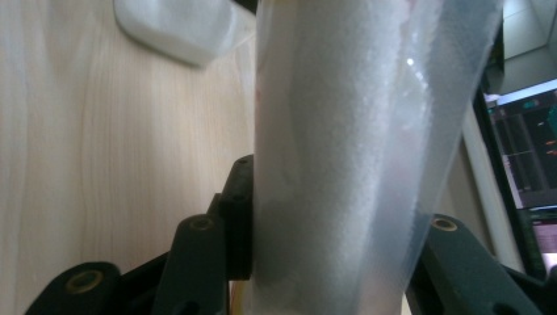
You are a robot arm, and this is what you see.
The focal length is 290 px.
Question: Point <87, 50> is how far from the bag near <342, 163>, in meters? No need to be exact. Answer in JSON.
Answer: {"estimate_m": 0.16}

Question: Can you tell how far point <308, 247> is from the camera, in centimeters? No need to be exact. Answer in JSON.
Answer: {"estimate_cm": 6}

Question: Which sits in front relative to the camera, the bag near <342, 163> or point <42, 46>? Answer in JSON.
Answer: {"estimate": "bag near <342, 163>"}

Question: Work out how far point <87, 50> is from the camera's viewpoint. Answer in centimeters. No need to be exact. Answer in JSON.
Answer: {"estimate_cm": 15}

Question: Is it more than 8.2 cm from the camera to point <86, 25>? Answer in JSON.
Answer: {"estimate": true}

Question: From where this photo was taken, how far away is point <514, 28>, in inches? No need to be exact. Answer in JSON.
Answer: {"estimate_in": 116}

